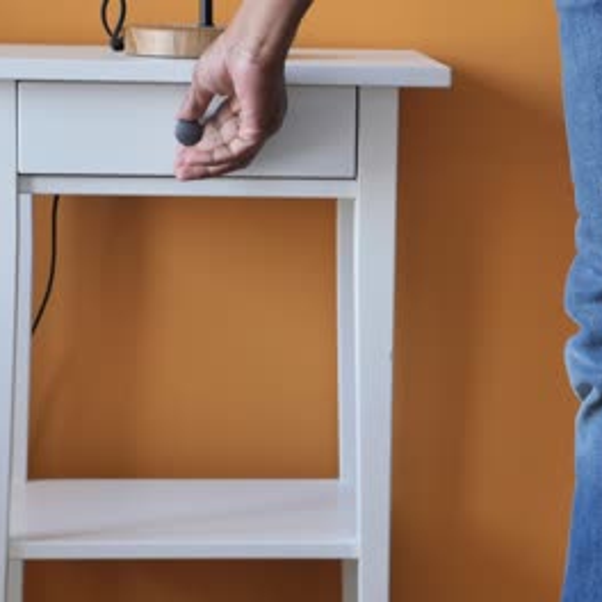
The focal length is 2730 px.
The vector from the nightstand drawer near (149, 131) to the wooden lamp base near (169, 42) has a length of 0.08 m.
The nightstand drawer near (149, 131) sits 2.37 m from the camera.
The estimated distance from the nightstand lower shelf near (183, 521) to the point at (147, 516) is 0.04 m.
